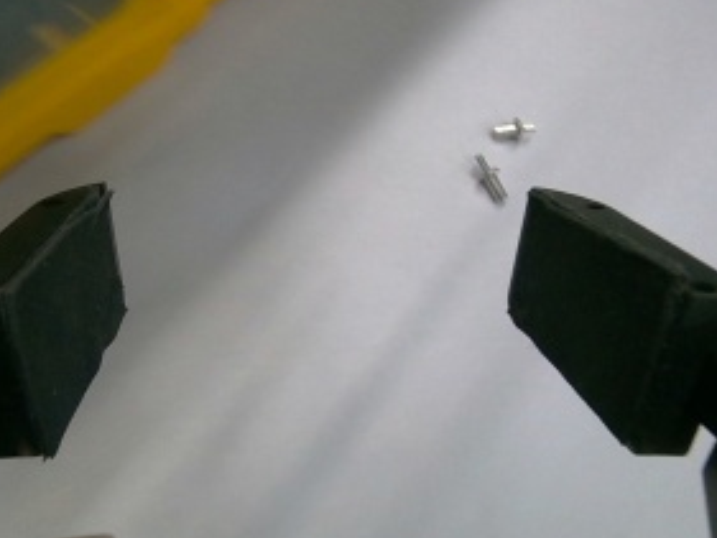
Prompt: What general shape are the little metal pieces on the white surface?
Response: They are roughly rod-shaped, like short pins with a wider part along them.

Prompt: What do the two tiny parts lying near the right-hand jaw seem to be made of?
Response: They seem to be made of metal.

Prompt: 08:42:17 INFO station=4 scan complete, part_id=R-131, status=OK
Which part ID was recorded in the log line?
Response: R-131

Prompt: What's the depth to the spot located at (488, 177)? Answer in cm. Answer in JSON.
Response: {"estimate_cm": 23.6}

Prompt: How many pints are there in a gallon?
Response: Eight pints

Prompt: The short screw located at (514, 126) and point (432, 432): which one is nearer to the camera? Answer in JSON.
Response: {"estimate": "point (432, 432)"}

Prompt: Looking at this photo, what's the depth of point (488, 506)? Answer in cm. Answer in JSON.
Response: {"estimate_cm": 18.8}

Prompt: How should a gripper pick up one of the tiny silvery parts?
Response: Close the jaws slowly and gently around it so that it doesn't slip or get flicked away.

